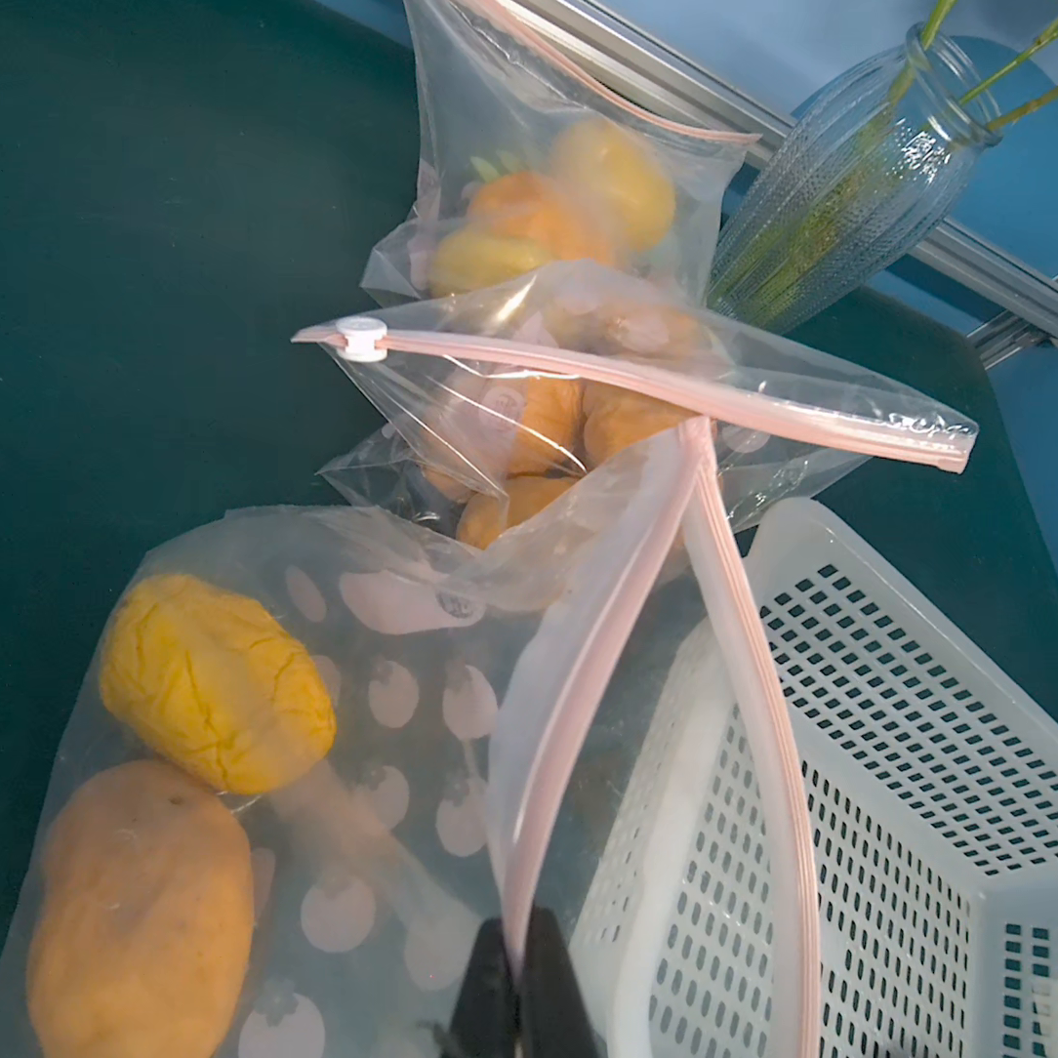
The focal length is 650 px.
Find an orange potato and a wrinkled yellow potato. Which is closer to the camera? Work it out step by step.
Orange potato: at (145, 923), depth ≈ 17.7 cm
Wrinkled yellow potato: at (213, 684), depth ≈ 19.9 cm
Comparison: 17.7 < 19.9
Closer to the camera: orange potato
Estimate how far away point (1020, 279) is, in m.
0.608
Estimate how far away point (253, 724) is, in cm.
20.3
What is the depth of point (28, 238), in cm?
27.9
